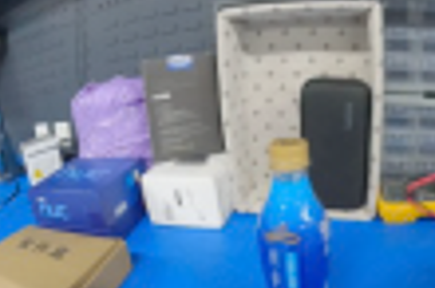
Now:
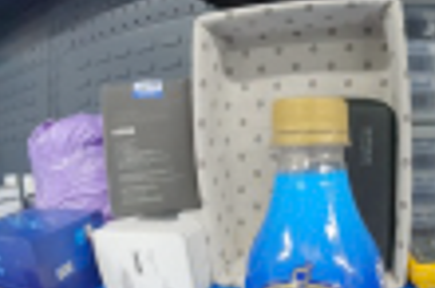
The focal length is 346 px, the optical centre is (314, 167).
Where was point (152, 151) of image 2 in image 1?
[185, 111]
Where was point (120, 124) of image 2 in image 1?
[158, 90]
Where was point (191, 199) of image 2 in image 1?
[216, 144]
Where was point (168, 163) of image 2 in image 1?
[197, 120]
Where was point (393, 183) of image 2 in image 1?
[367, 143]
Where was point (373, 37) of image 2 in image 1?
[360, 26]
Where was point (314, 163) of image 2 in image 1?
[294, 174]
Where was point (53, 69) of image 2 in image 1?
[80, 28]
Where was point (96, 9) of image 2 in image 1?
out of view
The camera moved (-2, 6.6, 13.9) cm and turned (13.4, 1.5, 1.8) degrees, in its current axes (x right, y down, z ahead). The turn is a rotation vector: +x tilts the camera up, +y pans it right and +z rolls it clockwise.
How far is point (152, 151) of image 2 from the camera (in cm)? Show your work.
In image 1: (185, 111)
Lens distortion: too large to triangulate
Depth ≈ 44.8 cm
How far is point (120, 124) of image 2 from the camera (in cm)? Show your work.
In image 1: (158, 90)
Lens distortion: too large to triangulate
Depth ≈ 42.6 cm
